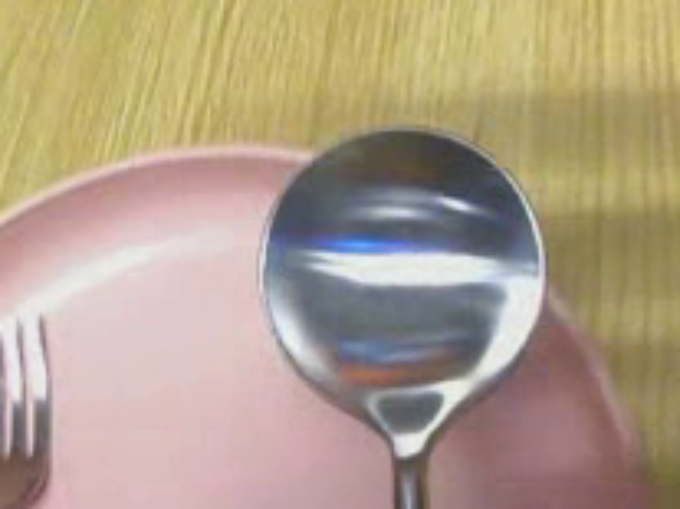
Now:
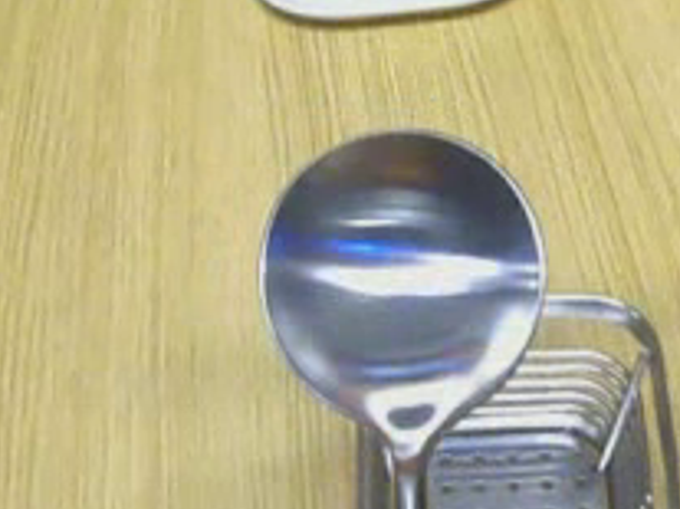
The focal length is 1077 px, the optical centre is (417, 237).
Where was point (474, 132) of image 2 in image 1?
out of view
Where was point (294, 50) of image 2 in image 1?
out of view
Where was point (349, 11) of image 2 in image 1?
out of view
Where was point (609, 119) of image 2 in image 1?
out of view
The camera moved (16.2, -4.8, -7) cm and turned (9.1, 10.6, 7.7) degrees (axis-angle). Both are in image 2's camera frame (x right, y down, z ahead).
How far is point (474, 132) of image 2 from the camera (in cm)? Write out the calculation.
Match in image 1: out of view, so can't triangulate
Depth by eye ≈ 41.6 cm
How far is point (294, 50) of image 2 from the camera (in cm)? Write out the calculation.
Match in image 1: out of view, so can't triangulate
Depth by eye ≈ 45.6 cm
